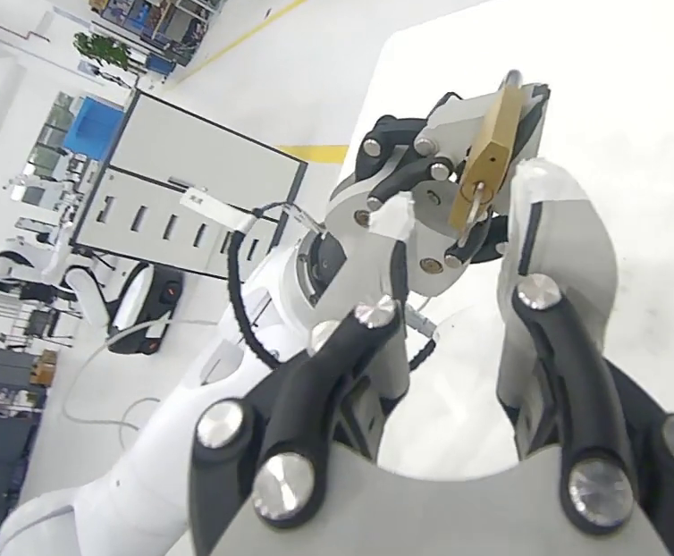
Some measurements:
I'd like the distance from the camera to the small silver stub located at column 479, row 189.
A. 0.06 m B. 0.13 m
B
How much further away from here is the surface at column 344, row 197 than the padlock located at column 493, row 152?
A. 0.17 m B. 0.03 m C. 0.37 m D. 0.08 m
D
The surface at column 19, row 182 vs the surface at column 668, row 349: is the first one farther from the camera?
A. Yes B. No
A
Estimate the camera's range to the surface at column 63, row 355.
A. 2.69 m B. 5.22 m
B
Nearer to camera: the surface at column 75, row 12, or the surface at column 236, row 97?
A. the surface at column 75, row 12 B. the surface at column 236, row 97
B
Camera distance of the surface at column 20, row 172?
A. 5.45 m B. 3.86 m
A
